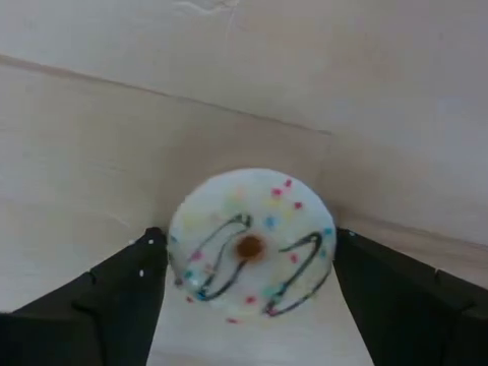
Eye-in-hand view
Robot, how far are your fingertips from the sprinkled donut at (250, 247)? The Euclidean distance from the gripper fingertips to the sprinkled donut at (250, 247) is 0.6 inches.
